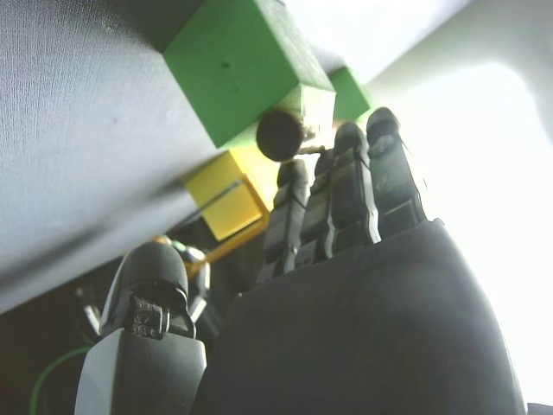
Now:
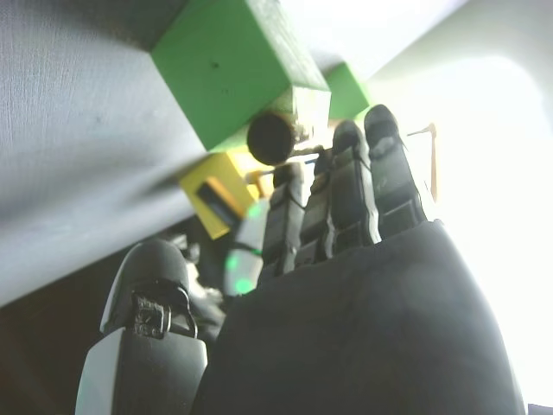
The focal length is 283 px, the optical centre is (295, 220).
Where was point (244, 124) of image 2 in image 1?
[254, 121]
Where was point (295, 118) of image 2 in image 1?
[302, 115]
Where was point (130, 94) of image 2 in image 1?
[146, 96]
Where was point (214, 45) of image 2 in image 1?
[228, 47]
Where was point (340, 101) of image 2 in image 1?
[343, 104]
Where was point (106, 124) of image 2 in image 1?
[122, 124]
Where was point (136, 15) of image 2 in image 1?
[157, 21]
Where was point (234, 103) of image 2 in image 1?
[247, 101]
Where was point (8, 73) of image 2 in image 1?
[39, 74]
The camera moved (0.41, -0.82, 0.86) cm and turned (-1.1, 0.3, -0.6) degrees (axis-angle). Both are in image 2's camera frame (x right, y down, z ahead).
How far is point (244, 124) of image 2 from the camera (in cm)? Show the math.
In image 1: (254, 121)
Lens distortion: small
With the camera's turn undone = (254, 121) rotated by (1.1, -0.3, 0.6) degrees = (253, 114)
Disparity in y = 114 - 124 = -10 px
Pixels from centre = 114 - 220 = -106 px
Depth = (focal length * move down - pixels from centre * move ahead) / disparity = (283 * (-0.82) - (-106) * 0.86) / (-10) = (-232.06 - (-91.16)) / (-10) = -140.9 / (-10) = 14.1 cm
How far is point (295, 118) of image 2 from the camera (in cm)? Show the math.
In image 1: (302, 115)
Lens distortion: small
With the camera's turn undone = (302, 115) rotated by (1.1, -0.3, 0.6) degrees = (302, 109)
Disparity in y = 109 - 118 = -9 px, too small to triangulate
Depth by eye ≈ 14.3 cm
